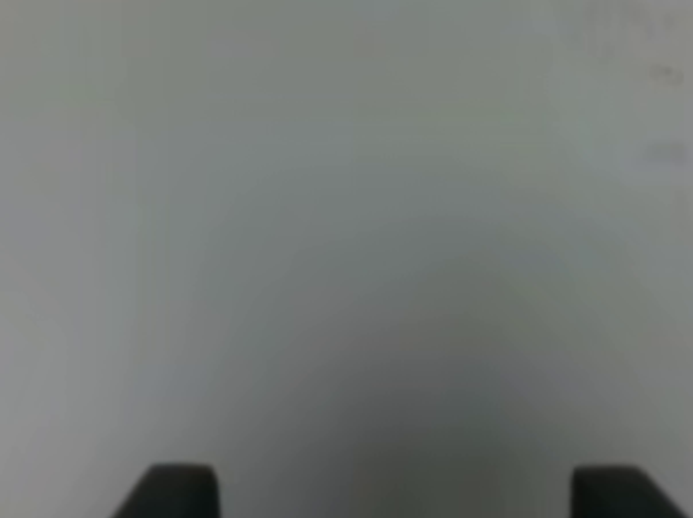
how far away is point x=232, y=218 from point x=24, y=471
Options: 132 mm | 86 mm
Answer: 86 mm
What's the distance from my viewpoint to point x=368, y=317?
Options: 753 mm | 1528 mm | 371 mm
Answer: 371 mm
Please report the distance between the lens and point x=590, y=232.
Options: 729 mm | 384 mm
Answer: 384 mm
Determine whether point x=205, y=63 is positioned farther from the camera than point x=24, y=471.
Options: Yes | No
Answer: Yes
How much is the distance from point x=368, y=317 to point x=83, y=108?
Options: 217 mm | 449 mm | 105 mm
Answer: 105 mm
What is the distance between the camera and point x=232, y=218?
Options: 186 mm | 384 mm
Answer: 384 mm
How far away from the viewer does point x=26, y=97 sit?
Options: 2958 mm | 402 mm | 1520 mm | 781 mm
Answer: 402 mm
